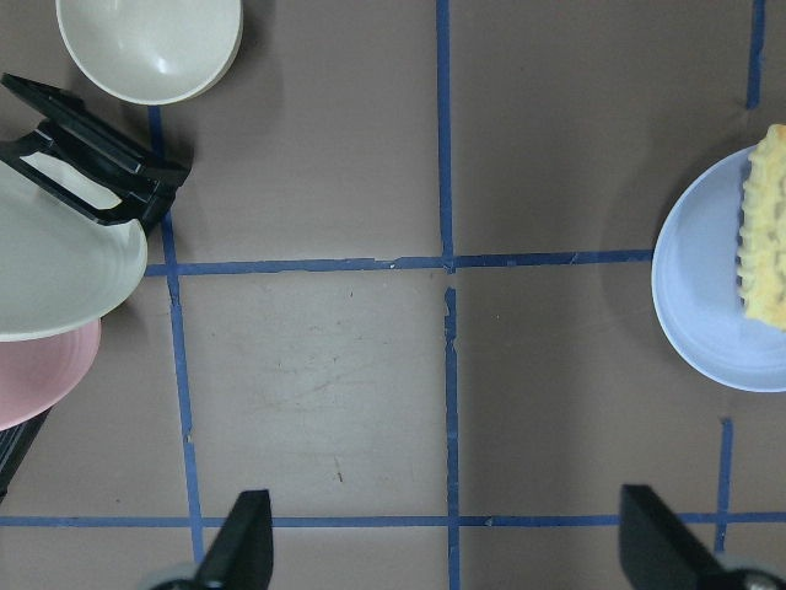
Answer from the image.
Question: How should I move — left/right, up/down — so the gripper aims at the bowl at (151, 52)? (Unit: centimeters) Roughly is fine. Digits only. Count right and up as positive.
Answer: (-21, 22)

